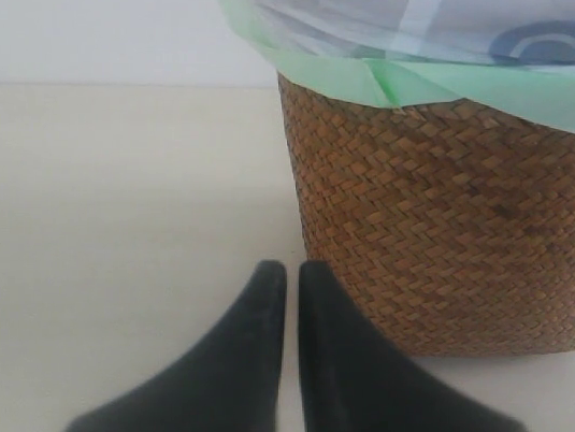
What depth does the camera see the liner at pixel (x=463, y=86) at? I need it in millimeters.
193 millimetres.

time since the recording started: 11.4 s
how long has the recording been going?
it's been going for 11.4 seconds.

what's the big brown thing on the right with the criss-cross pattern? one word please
basket

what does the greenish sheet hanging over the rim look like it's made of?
it looks like it's made of thin plastic.

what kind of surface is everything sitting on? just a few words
a plain, pale flat surface

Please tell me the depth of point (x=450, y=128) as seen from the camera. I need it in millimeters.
217 millimetres.

